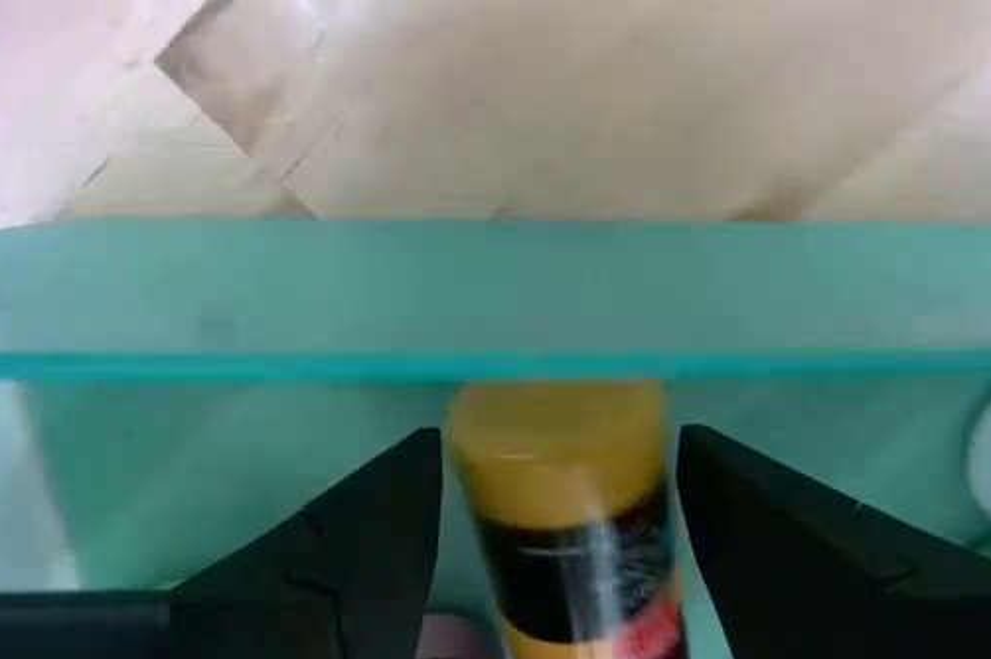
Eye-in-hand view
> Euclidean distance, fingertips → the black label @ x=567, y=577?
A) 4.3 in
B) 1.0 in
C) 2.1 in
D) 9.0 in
B) 1.0 in
